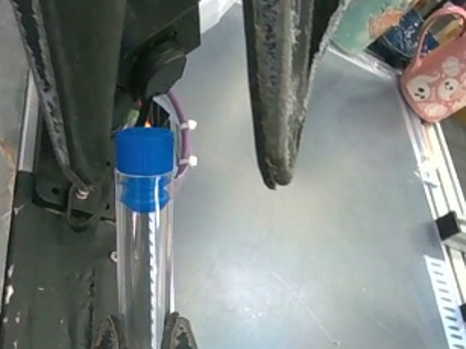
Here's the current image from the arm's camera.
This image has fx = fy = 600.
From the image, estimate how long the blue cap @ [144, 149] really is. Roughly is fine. It comes to about 2 cm.
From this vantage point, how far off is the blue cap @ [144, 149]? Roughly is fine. About 12 cm.
